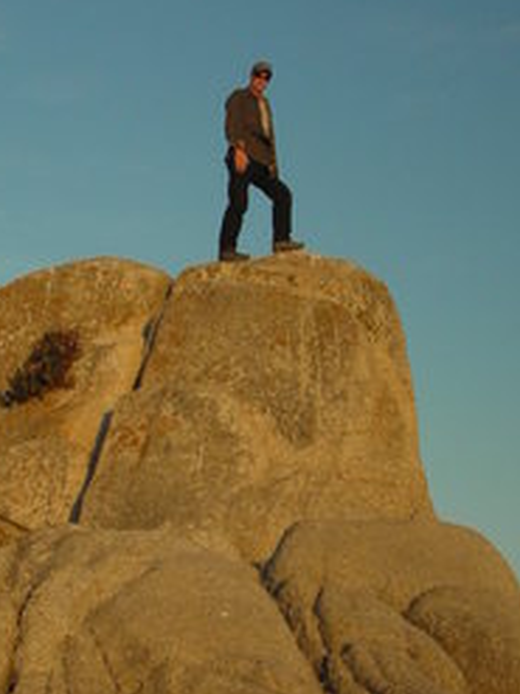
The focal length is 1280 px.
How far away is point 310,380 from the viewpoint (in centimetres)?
1804

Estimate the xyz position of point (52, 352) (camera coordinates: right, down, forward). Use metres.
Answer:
(-3.31, 0.10, 20.10)

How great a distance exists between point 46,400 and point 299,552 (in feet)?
25.0

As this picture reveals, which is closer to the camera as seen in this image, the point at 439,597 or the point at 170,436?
the point at 439,597

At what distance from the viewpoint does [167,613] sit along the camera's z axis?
11.9 metres

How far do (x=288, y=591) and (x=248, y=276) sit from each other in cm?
693

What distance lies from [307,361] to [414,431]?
1993mm

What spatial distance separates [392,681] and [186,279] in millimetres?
9175

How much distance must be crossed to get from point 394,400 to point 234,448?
9.18ft

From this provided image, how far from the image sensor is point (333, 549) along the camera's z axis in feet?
44.5

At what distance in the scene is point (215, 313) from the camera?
739 inches

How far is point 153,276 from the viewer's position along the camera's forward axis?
20683mm

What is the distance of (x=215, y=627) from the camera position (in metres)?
11.8

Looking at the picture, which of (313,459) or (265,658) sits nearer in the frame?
(265,658)

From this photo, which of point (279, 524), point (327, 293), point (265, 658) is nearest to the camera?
point (265, 658)

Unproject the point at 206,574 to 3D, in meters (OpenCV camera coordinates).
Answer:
(-0.54, 2.26, 12.67)

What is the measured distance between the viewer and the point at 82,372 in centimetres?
2007

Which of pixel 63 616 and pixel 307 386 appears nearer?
pixel 63 616

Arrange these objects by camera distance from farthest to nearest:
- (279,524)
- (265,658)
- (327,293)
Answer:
(327,293), (279,524), (265,658)

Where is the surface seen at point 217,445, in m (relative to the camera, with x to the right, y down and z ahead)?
(-0.57, 1.32, 17.08)

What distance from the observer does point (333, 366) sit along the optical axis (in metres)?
18.2

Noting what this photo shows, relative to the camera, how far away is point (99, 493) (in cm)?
1708

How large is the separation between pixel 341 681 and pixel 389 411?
7.09 meters
